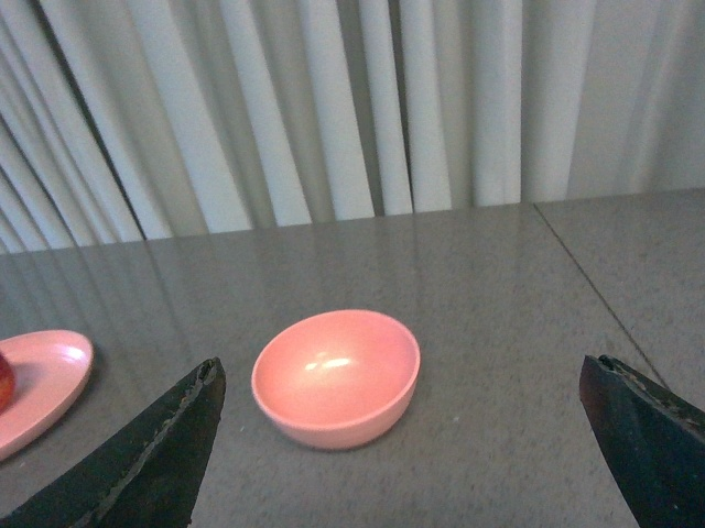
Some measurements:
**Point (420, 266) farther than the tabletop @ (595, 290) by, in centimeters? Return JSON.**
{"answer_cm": 9.5}

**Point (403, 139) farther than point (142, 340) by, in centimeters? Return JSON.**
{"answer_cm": 15.1}

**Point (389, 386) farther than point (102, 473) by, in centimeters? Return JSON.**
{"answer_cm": 31.4}

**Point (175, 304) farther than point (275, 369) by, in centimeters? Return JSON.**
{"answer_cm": 19.4}

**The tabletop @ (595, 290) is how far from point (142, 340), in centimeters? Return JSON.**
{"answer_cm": 51.6}

